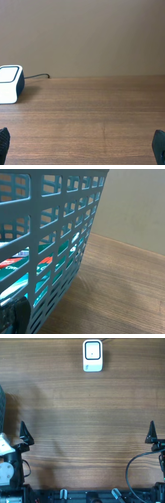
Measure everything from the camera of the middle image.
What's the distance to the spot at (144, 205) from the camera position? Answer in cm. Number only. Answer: 52.8
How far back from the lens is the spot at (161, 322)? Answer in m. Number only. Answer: 0.294
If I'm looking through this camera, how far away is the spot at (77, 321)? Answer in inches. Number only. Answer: 11.2
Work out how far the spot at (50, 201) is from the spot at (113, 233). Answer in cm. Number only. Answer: 53.2
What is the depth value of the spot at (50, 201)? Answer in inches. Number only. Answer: 4.7
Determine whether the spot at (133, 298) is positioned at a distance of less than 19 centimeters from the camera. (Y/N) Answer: N
